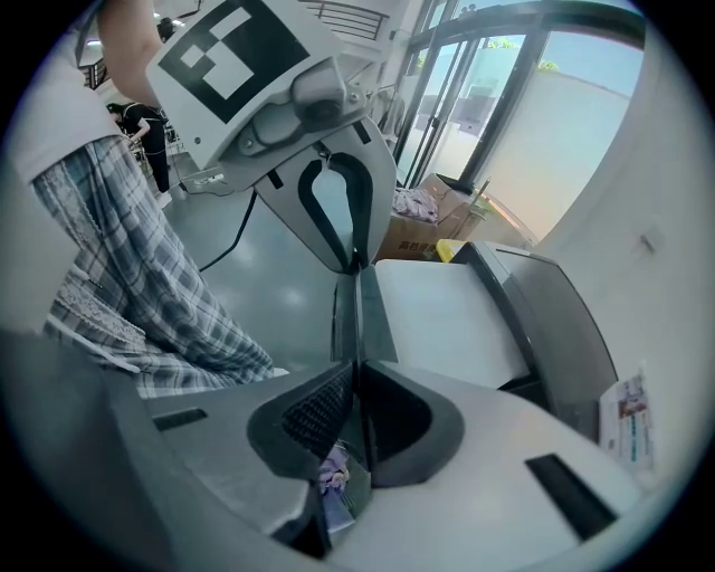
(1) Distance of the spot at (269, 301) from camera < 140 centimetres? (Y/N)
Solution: Y.
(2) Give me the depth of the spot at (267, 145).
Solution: About 7.7 centimetres.
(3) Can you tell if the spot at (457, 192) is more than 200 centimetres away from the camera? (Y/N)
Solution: N.
